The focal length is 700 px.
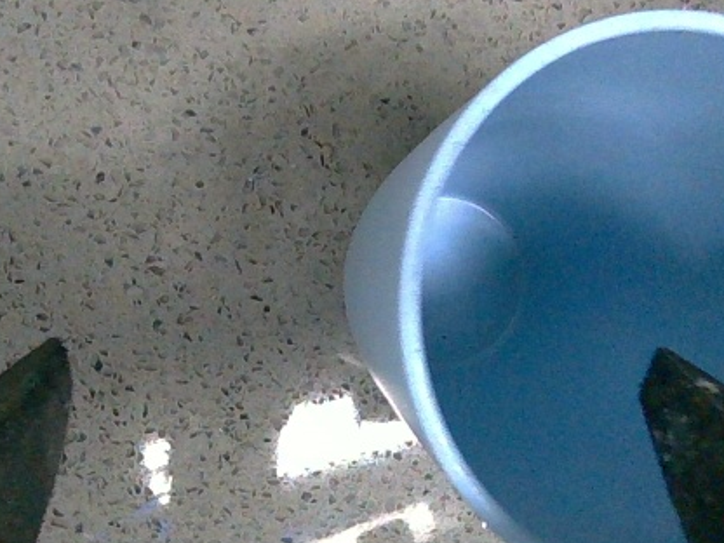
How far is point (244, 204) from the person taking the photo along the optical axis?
7.22 inches

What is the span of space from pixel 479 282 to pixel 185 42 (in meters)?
0.103

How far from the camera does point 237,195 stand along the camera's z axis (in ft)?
0.601

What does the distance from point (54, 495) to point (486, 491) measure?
12.9 centimetres

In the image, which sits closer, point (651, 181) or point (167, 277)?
point (651, 181)

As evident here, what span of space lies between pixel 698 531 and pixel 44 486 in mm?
85

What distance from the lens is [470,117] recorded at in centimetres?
8.6

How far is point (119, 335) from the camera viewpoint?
0.582ft

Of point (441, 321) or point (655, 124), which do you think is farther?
point (441, 321)

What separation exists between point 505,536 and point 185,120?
0.134m

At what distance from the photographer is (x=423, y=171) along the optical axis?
8.9 cm

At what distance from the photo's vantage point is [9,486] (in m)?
0.079

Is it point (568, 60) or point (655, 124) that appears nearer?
point (568, 60)

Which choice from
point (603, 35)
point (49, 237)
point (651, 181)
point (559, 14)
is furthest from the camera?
point (559, 14)

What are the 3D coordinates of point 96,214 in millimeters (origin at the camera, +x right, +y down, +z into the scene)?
(-70, -15, 176)

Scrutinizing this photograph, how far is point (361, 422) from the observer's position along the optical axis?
19.1cm

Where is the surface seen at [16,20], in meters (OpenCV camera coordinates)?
(-0.091, -0.066, 0.172)

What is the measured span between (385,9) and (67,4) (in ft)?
0.283

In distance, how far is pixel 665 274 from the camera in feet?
0.475

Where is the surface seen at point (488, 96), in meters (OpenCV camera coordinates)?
(0.015, -0.021, 0.086)

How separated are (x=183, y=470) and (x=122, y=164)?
0.082 metres

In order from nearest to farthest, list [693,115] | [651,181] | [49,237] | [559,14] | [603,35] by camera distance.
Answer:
[603,35]
[693,115]
[651,181]
[49,237]
[559,14]

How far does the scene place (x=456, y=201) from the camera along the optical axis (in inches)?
7.54
